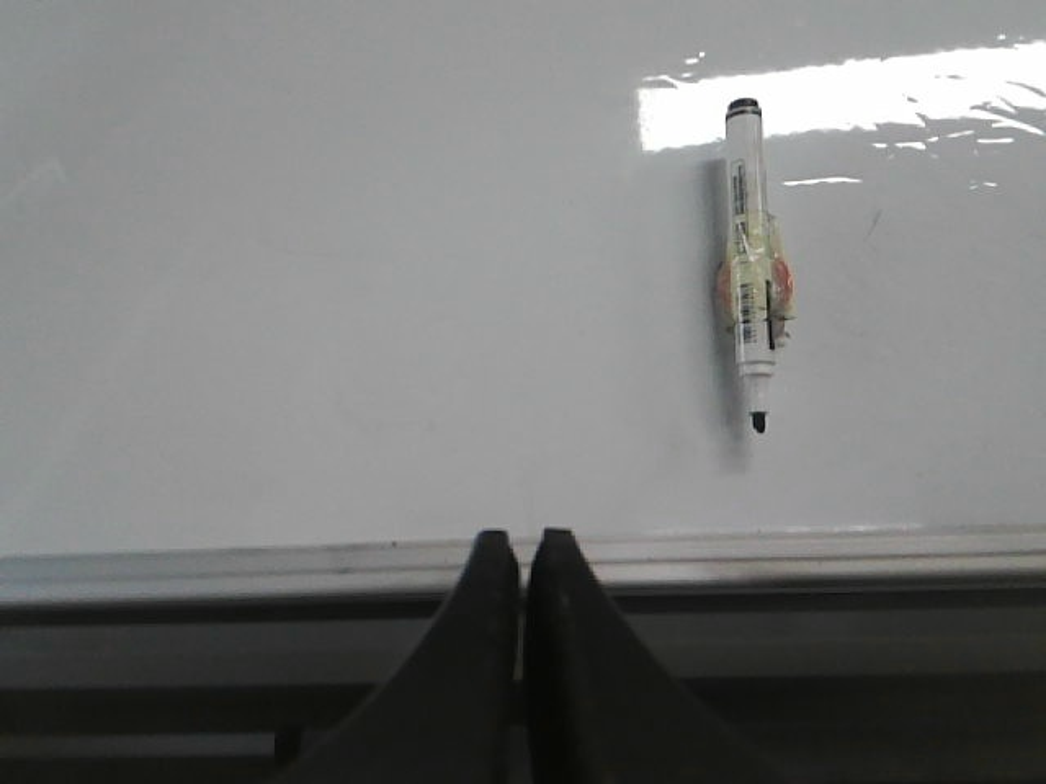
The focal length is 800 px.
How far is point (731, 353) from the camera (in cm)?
33.1
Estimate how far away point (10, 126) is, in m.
0.382
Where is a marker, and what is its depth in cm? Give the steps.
Position in the image: (757, 289)
Edges: (724, 269), (783, 260)
Span in the image = sqrt((783 - 724)^2 + (269 - 260)^2) = 60 px
Actual span ≈ 2.4 cm
Depth = focal length * actual span / span in the image = 800 * 2.4 / 60 = 32.0 cm
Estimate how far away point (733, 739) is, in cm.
6.9
